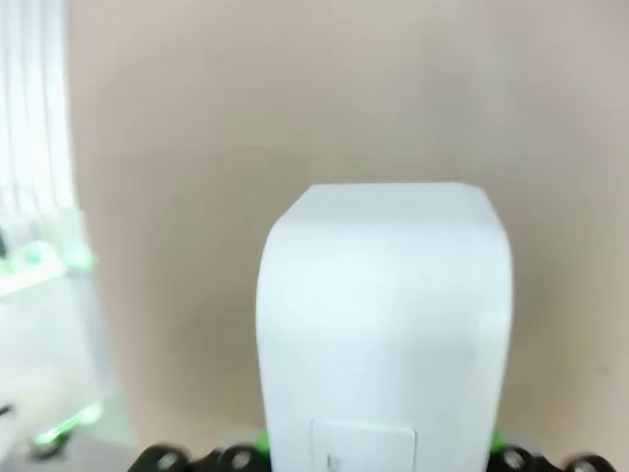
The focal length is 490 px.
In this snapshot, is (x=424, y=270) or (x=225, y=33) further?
(x=225, y=33)

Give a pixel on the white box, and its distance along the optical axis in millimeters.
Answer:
[382, 319], 80 millimeters

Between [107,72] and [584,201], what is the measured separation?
236 mm

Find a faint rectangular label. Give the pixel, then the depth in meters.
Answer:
[362, 471], 0.089 meters

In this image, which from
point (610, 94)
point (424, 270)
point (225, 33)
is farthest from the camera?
point (225, 33)

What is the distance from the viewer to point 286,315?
84 mm

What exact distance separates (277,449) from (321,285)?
36 mm

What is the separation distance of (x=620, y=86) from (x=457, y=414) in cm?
14.4

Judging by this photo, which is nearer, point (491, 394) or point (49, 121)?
point (491, 394)

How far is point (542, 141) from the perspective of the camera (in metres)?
0.170

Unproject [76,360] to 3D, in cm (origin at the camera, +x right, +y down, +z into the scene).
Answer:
(-21.0, 10.7, 39.2)

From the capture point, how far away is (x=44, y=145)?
433 millimetres

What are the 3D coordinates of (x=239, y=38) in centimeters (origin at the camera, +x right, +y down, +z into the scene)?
(-3.4, -8.8, 20.8)

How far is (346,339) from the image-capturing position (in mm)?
83

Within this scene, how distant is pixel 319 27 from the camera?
0.194 metres

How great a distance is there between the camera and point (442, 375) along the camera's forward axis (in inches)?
3.16

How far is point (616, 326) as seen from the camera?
0.576ft

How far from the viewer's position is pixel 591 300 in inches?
6.98

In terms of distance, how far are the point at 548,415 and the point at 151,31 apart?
263 millimetres
